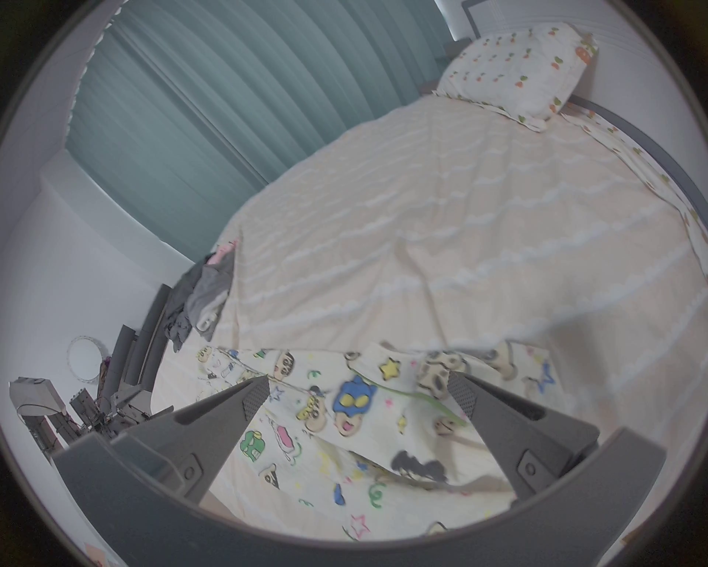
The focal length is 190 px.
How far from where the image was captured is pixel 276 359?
0.855ft

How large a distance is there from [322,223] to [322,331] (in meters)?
0.263

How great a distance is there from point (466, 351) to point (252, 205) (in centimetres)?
132.1

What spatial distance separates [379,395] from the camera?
0.523ft

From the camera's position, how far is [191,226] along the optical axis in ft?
5.380

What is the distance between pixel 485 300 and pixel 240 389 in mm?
213

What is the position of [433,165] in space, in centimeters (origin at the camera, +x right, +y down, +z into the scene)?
(16.4, -24.2, 33.3)

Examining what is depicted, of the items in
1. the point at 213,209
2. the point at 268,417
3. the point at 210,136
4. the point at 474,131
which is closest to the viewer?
the point at 268,417

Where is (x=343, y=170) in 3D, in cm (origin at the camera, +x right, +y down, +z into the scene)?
(-3.3, -36.2, 55.7)

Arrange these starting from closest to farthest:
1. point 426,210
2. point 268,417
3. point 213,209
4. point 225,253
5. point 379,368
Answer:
point 379,368 < point 268,417 < point 426,210 < point 225,253 < point 213,209

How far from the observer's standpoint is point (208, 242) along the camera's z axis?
186.2cm

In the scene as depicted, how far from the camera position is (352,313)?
25.1 cm

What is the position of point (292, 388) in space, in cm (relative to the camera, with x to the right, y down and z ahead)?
(-7.9, 13.3, 22.1)

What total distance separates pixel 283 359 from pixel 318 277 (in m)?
0.146

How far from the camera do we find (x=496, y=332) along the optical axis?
0.504 ft

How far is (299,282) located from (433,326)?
0.252 meters

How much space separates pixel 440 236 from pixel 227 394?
0.871 ft

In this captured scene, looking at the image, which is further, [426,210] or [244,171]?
[244,171]

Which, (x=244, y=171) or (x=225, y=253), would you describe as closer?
(x=225, y=253)

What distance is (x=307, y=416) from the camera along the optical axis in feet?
0.590

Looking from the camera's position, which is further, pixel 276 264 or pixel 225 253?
pixel 225 253

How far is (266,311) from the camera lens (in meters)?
0.362

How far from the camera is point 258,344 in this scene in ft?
1.060
